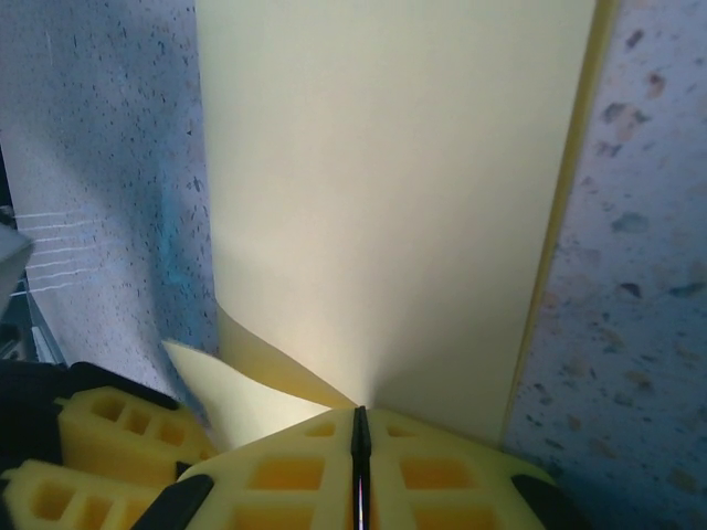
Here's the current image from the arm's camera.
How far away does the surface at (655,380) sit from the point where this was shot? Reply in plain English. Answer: The estimated depth of the surface at (655,380) from the camera is 5 cm.
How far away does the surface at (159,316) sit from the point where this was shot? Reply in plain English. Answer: The estimated depth of the surface at (159,316) from the camera is 19 cm.
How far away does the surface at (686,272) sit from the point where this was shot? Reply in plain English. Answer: The estimated depth of the surface at (686,272) from the camera is 5 cm.
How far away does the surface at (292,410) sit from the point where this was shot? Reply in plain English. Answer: The estimated depth of the surface at (292,410) from the camera is 12 cm.
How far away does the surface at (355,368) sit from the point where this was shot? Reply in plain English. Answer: The estimated depth of the surface at (355,368) from the camera is 10 cm.
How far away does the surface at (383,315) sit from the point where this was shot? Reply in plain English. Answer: The estimated depth of the surface at (383,315) from the camera is 9 cm.
